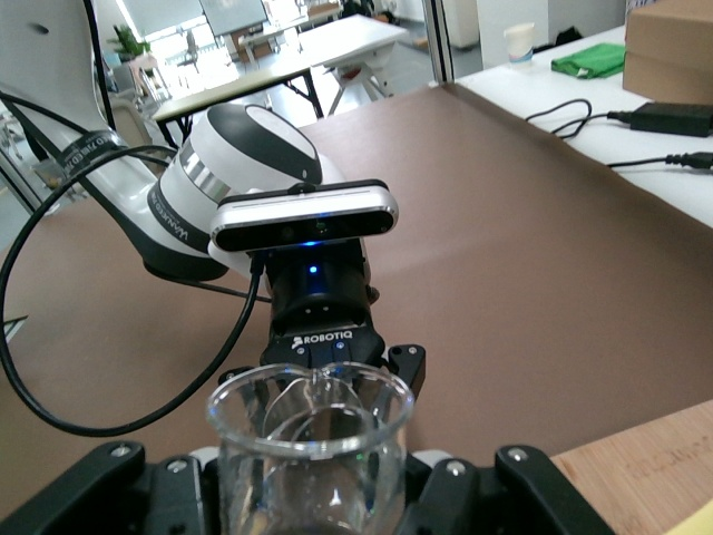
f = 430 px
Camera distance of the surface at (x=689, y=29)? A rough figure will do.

Approx. 64 centimeters

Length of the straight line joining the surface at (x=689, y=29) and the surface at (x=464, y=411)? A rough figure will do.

Approx. 69 centimeters

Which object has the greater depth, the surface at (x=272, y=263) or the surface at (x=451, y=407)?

The surface at (x=451, y=407)

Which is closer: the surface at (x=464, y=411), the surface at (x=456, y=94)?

The surface at (x=464, y=411)

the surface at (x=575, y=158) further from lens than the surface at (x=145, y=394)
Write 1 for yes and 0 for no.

1

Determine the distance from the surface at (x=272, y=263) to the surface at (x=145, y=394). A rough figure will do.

Approx. 31 centimeters

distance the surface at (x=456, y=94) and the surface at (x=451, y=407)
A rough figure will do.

Approx. 88 centimeters

